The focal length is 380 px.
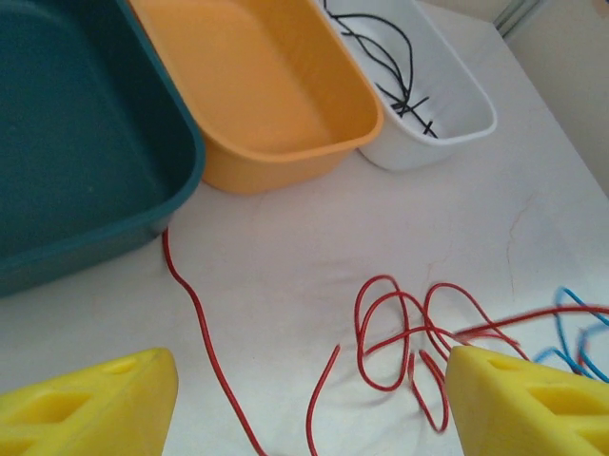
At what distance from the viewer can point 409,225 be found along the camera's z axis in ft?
1.159

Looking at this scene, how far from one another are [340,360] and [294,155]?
0.145m

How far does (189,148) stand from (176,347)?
119 mm

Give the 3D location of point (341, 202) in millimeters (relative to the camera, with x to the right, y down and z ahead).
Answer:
(32, -22, 330)

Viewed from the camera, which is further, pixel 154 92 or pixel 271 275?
pixel 271 275

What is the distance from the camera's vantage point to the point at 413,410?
0.878ft

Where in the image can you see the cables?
(409, 332)

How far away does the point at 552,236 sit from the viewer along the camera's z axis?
44.9cm

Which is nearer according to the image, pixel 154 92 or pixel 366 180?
pixel 154 92

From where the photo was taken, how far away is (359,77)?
1.036 ft

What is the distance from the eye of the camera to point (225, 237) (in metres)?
0.269

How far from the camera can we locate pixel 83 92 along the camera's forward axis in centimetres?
27.0

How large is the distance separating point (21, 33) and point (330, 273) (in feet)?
0.945

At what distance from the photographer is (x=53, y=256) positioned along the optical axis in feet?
0.534

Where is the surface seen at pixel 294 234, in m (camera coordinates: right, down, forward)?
(-0.008, 0.005, 0.295)

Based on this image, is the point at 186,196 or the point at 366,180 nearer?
the point at 186,196

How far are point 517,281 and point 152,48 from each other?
0.386 metres

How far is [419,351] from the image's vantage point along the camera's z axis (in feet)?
0.961

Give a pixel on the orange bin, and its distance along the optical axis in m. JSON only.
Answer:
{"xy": [285, 166], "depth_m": 0.255}
